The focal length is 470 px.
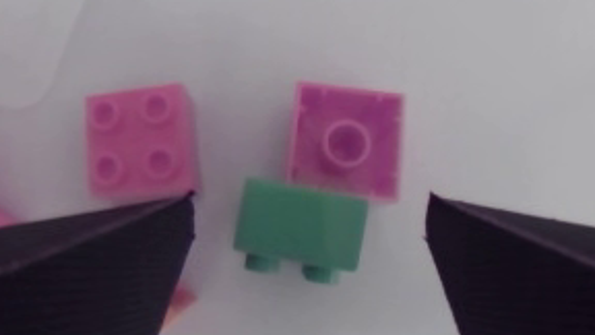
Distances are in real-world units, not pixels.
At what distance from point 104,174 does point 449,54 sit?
0.397 ft

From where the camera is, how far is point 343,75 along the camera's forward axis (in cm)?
15.4

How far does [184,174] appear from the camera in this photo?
129 mm

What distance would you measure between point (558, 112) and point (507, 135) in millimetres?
25

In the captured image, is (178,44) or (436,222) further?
(178,44)

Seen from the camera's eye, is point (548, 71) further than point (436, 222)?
Yes

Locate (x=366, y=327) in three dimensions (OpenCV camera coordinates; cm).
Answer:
(2.1, 5.2, 14.4)

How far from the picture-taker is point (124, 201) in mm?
143

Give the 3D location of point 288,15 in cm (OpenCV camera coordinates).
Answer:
(-0.3, -5.2, 15.7)

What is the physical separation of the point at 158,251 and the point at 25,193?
0.274ft

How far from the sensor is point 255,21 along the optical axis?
6.14 inches

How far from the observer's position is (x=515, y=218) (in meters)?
0.081

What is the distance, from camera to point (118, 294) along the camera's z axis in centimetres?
7.7

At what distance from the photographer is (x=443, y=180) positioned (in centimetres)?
15.1

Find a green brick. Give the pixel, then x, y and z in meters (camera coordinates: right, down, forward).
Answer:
(300, 230), at (0.001, 0.016, 0.117)

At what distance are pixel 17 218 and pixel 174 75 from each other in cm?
7.6

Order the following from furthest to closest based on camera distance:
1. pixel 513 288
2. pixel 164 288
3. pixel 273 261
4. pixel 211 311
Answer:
1. pixel 211 311
2. pixel 273 261
3. pixel 164 288
4. pixel 513 288

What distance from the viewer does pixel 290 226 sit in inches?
4.60
